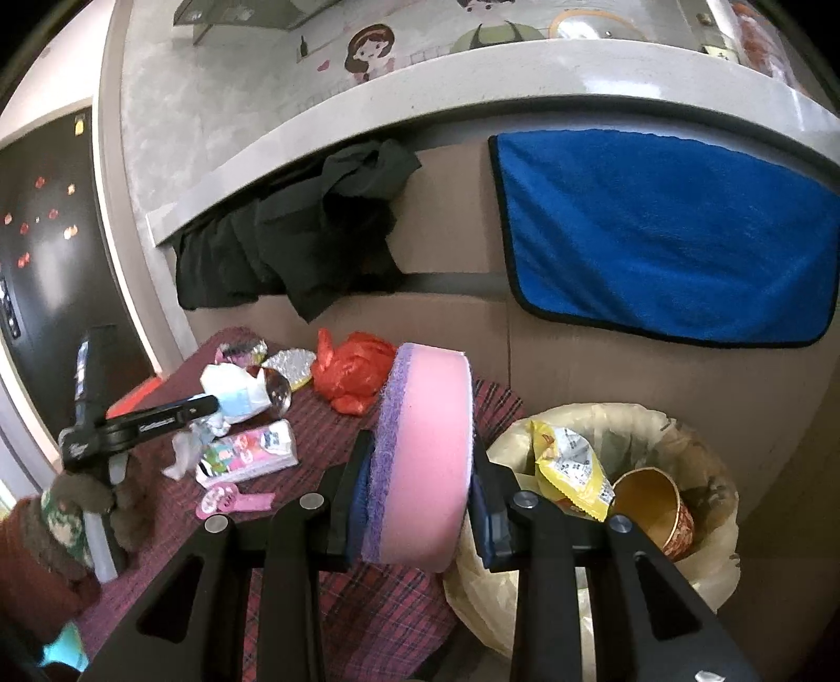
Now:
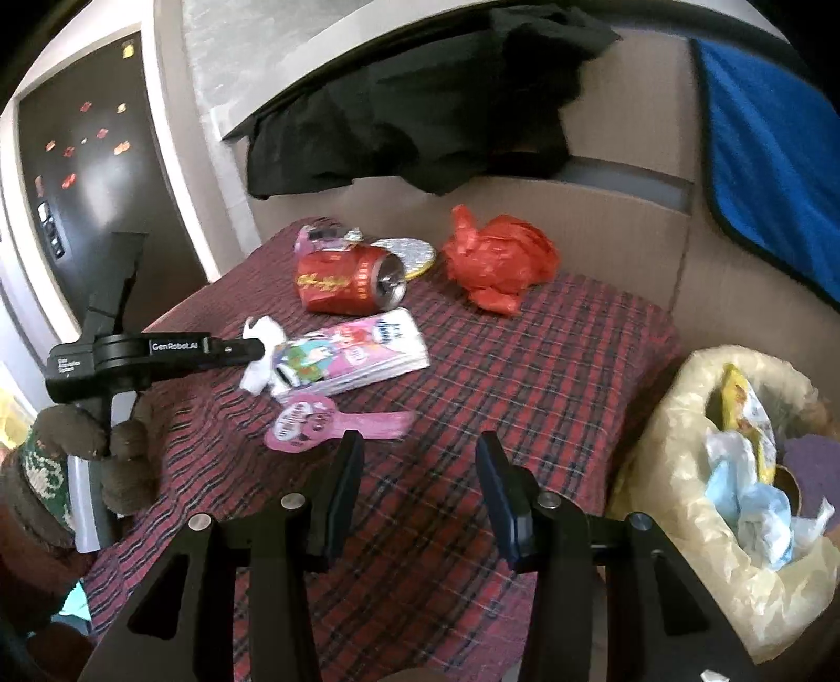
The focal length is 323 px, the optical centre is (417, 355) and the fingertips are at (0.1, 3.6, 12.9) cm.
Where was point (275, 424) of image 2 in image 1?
[202, 502]
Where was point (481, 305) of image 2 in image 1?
[339, 410]
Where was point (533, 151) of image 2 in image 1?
[376, 272]
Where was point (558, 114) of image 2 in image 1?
[386, 242]
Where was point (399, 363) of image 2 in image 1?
[276, 462]
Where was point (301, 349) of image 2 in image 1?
[215, 450]
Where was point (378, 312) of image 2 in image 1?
[270, 420]
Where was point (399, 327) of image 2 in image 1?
[277, 435]
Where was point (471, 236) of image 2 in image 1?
[328, 356]
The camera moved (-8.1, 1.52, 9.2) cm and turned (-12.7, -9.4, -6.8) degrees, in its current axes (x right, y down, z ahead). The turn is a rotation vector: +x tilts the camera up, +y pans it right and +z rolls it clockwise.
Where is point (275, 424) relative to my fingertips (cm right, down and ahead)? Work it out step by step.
Match in image 1: (202, 502)
Lens distortion: too large to triangulate
Estimated depth ≈ 18.8 cm
Right of the camera ≈ -9.1 cm
Down from the camera ≈ 4.4 cm
From the fingertips = (right, down, depth) − fingertips = (-9.1, 4.4, 18.8) − (0.1, 3.6, 12.9) = (-9.2, 0.8, 5.9) cm
Is that point where the fingertips would close? no
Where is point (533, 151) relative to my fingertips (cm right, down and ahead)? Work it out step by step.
Match in image 1: (376, 272)
Lens distortion: too large to triangulate
Estimated depth ≈ 23.3 cm
Right of the camera ≈ 10.3 cm
Down from the camera ≈ -18.3 cm
From the fingertips = (right, down, depth) − fingertips = (10.3, -18.3, 23.3) − (0.1, 3.6, 12.9) = (10.2, -21.9, 10.4) cm
Is that point where the fingertips would close? no
